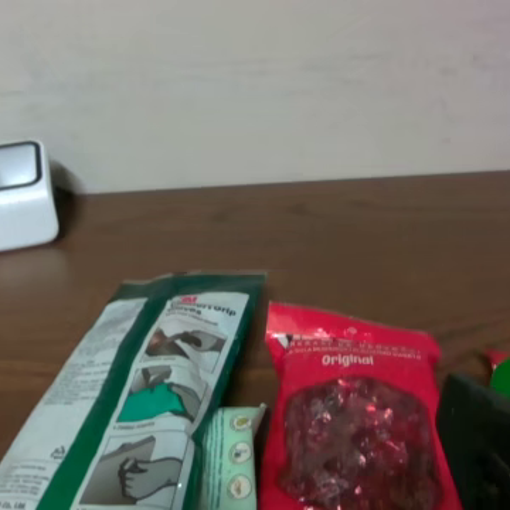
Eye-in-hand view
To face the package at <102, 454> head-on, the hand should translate 5.0 cm to the left and 12.5 cm down.
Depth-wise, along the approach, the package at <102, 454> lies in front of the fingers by 10.3 cm.
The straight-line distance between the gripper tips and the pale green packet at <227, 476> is 15.8 cm.
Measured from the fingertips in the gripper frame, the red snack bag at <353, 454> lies 8.0 cm to the right, 12.0 cm down and 9.9 cm forward.
